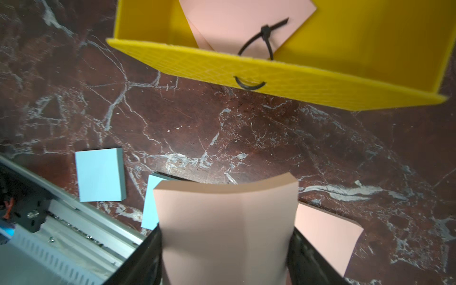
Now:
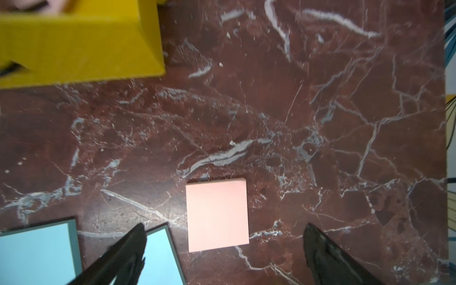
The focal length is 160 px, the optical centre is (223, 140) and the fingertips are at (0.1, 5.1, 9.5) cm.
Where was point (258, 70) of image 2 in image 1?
[424, 117]
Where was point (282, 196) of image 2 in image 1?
[394, 261]
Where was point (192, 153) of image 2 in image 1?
[312, 175]
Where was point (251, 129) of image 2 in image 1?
[386, 178]
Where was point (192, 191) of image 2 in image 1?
[303, 211]
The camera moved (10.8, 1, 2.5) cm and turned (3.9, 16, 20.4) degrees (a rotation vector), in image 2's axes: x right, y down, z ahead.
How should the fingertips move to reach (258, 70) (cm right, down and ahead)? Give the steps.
Match in image 1: (424, 117)
Lens distortion: small
With the camera's turn undone = (424, 117) rotated by (-3.9, -16, -20.4) degrees = (323, 86)
Parallax in x = 323 - 258 = 65 px
Pixels from centre = 323 - 223 = 100 px
Depth = (focal length × move right - pixels from centre × move ahead) / parallax = (160 × 10.8 - 100 × 2.5) / 65 = (1728 - 250) / 65 = 1478 / 65 = 22.7 cm
Right of the camera ≈ 5.0 cm
Down from the camera ≈ -9.3 cm
From the fingertips = (right, down, depth) - fingertips = (5.0, -9.3, 22.7) - (0.1, 5.1, 9.5) = (4.9, -14.4, 13.2) cm
Would the fingertips close on that exact spot? no
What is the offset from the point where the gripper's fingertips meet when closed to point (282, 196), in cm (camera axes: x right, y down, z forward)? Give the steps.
Match in image 1: (394, 261)
Lens distortion: small
With the camera's turn undone = (394, 261) rotated by (-3.9, -16, -20.4) degrees = (347, 200)
Parallax in x = 347 - 282 = 65 px
Pixels from centre = 347 - 223 = 124 px
Depth = (focal length × move right - pixels from centre × move ahead) / parallax = (160 × 10.8 - 124 × 2.5) / 65 = (1728 - 310) / 65 = 1418 / 65 = 21.8 cm
Right of the camera ≈ 8.0 cm
Down from the camera ≈ 7.2 cm
From the fingertips = (right, down, depth) - fingertips = (8.0, 7.2, 21.8) - (0.1, 5.1, 9.5) = (7.9, 2.1, 12.3) cm
Would the fingertips close on that exact spot? no
